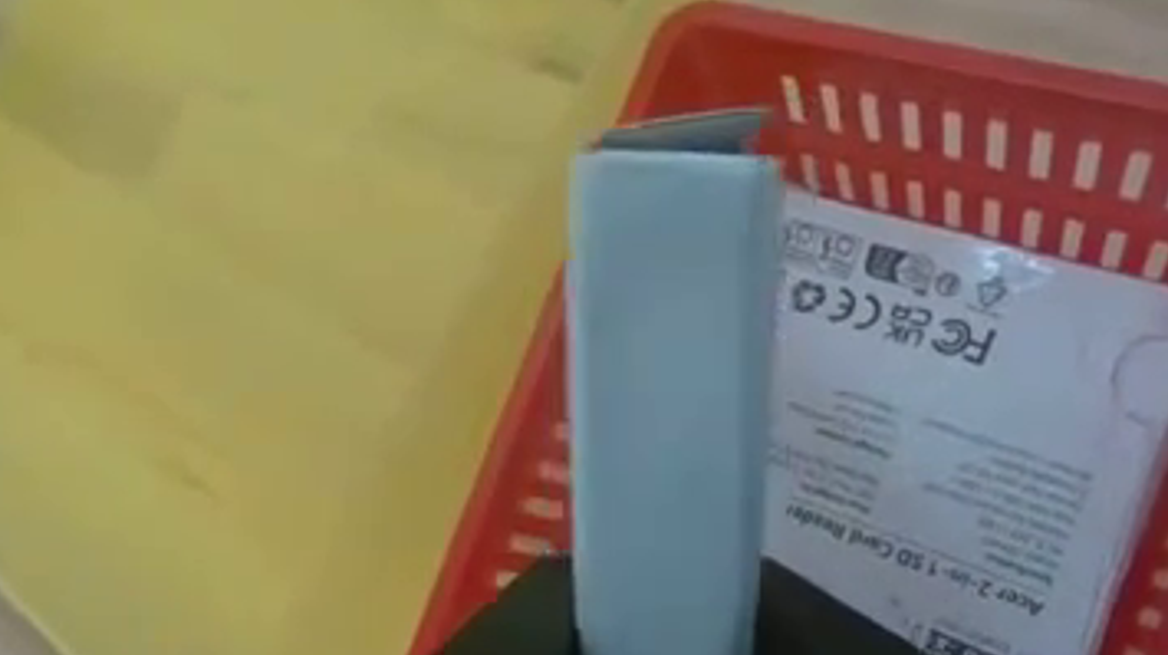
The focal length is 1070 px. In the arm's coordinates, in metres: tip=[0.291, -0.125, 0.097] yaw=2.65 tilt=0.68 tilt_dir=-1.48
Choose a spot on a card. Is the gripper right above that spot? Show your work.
Card: at (672, 518)
Spot straight below the gripper: (658, 596)
Error right in the image ≈ 0.009 m
Error up in the image ≈ 0.006 m
Image right, in the arm's axes = (cos(yaw), sin(yaw)) = (cos(2.65), sin(2.65)) = (-0.882, 0.472)
Image up, in the arm's axes = (-sin(yaw), cos(yaw)) = (-0.472, -0.882)
Move = error right × image right + error up × image up = 0.009 × (-0.882, 0.472) + 0.006 × (-0.472, -0.882) = (-0.011, -0.001) m
Goal = tip + move = (0.291, -0.125) + (-0.011, -0.001) = (0.280, -0.126) m
Distance to move = √((-0.011)² + (-0.001)²) = 0.011 m
Lined up (within 0.02 m)? 0.011 < 0.02, so yes
